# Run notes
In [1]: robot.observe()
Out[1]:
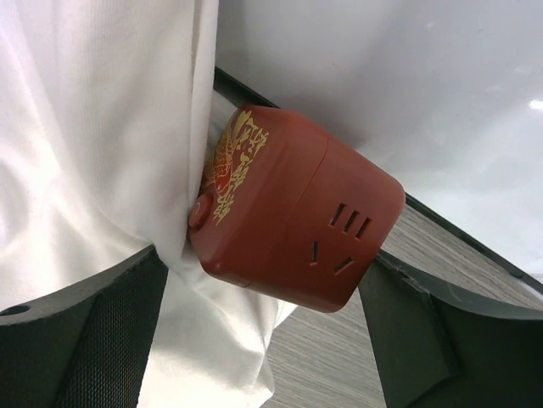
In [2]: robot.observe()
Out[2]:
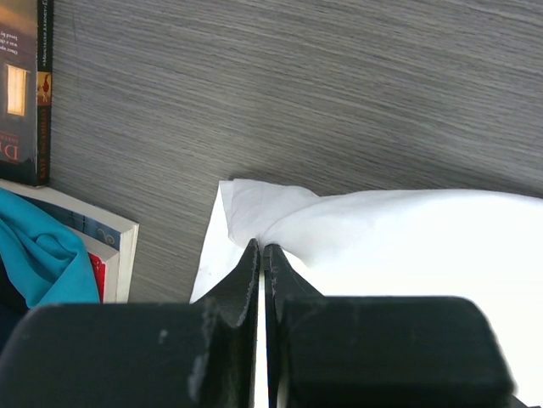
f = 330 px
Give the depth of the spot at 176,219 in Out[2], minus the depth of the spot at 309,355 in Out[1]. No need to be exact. 0.06m
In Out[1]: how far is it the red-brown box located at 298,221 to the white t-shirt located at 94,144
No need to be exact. 0.08m
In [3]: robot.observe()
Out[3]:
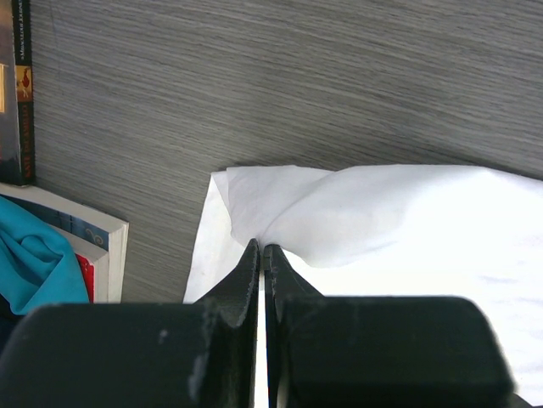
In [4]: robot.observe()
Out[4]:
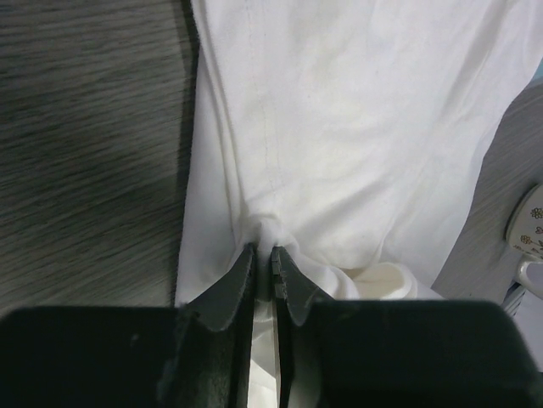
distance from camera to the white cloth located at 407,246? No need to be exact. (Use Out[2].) 0.21m
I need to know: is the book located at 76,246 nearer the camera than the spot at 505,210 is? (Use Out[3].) no
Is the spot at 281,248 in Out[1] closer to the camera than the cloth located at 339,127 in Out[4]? yes
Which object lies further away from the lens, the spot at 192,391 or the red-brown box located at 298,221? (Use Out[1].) the spot at 192,391
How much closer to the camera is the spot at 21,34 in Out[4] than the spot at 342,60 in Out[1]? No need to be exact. 0.06m
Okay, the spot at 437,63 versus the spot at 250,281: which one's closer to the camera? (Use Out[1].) the spot at 250,281
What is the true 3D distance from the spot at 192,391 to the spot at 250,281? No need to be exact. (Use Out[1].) 0.11m
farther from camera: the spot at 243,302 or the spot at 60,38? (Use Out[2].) the spot at 60,38
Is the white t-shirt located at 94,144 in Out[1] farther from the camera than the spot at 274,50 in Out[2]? no
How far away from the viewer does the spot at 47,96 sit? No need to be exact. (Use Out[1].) 0.12m
